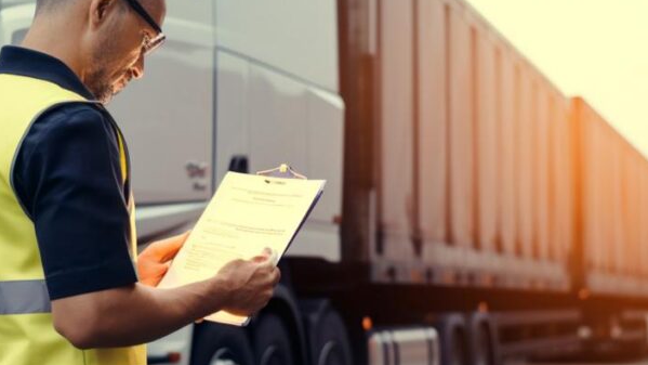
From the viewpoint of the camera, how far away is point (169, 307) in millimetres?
2225

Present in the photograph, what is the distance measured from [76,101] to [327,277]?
7.17 meters

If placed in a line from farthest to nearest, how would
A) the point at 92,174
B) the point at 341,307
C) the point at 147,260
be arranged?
the point at 341,307 > the point at 147,260 > the point at 92,174

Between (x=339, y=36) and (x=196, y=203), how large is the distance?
288 centimetres

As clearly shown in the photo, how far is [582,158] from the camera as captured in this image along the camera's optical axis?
1917 cm

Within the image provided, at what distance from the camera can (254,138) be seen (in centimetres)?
729

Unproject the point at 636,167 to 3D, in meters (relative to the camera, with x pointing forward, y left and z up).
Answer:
(25.51, -5.56, 0.27)

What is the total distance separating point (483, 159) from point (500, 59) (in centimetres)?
121

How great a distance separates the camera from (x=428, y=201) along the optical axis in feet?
36.9

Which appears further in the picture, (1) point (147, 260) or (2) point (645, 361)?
(2) point (645, 361)

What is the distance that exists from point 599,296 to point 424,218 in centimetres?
1146

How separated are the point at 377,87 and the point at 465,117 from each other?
3168 mm

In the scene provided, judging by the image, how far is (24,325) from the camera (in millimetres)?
2152

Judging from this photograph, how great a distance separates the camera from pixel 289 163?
7828 mm

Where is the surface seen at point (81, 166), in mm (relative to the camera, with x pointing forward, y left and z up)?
(2090, 360, 24)

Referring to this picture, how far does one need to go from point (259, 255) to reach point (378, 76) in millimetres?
7175

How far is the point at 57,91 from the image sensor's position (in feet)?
7.27

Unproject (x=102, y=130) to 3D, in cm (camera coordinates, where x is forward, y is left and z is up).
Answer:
(214, 34, 8)

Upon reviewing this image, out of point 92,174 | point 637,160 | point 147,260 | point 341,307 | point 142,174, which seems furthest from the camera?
point 637,160

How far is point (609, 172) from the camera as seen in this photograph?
21.7 m

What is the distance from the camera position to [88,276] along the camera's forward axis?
2090mm

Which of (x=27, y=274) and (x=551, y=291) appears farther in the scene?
(x=551, y=291)

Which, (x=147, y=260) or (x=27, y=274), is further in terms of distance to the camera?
(x=147, y=260)
